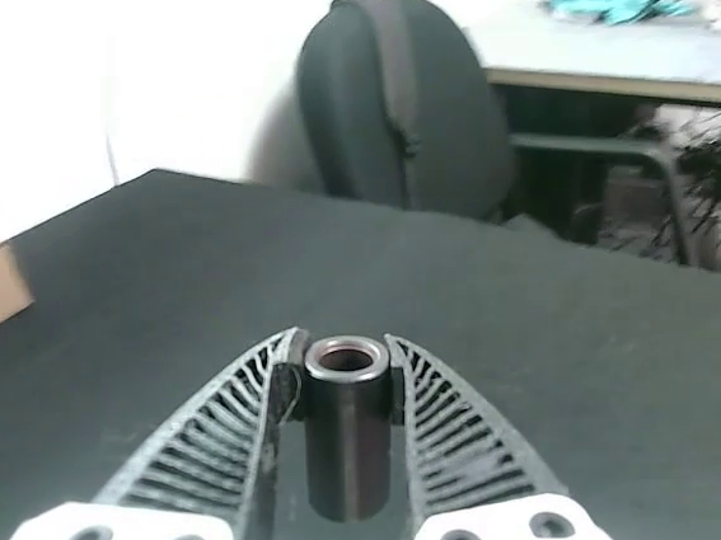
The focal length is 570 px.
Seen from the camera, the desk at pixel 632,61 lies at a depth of 99 centimetres.
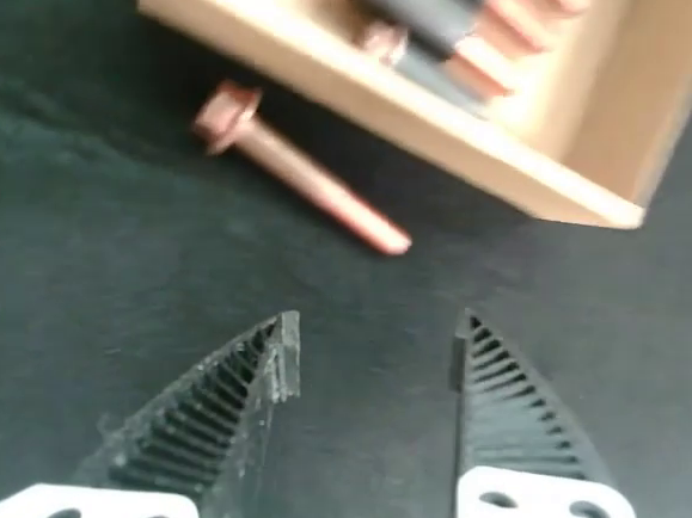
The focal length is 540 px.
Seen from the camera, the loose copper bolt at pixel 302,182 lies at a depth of 16 centimetres.
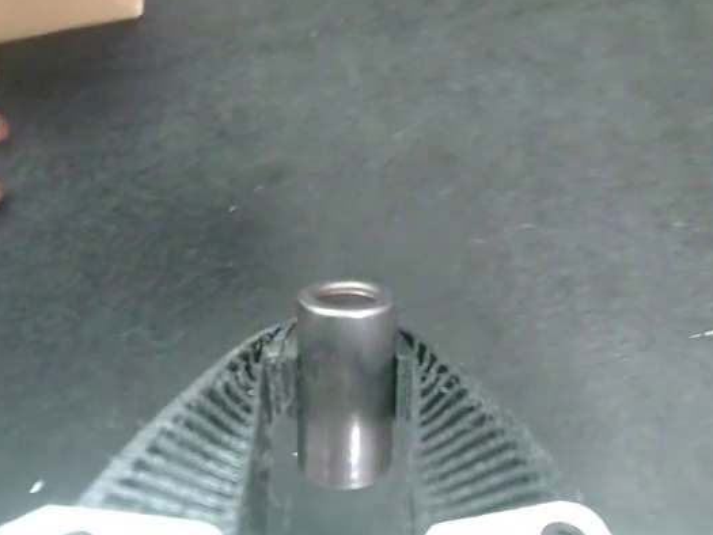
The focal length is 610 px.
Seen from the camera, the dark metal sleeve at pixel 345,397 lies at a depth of 12 centimetres.
